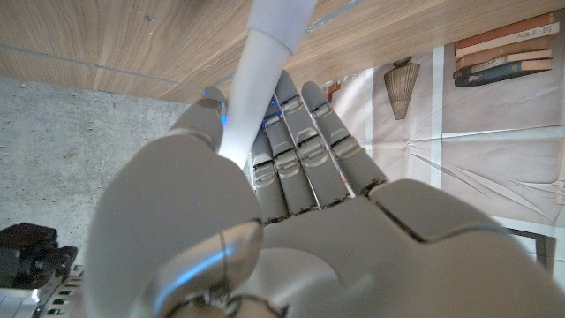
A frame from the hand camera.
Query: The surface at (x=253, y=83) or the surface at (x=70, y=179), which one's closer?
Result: the surface at (x=253, y=83)
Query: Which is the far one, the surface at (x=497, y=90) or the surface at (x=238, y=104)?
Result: the surface at (x=497, y=90)
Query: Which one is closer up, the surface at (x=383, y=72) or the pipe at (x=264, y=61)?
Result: the pipe at (x=264, y=61)
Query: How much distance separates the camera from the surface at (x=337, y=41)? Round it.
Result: 39 cm
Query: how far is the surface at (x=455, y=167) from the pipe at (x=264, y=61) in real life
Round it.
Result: 50 cm
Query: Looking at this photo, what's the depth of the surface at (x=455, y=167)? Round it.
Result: 42 cm
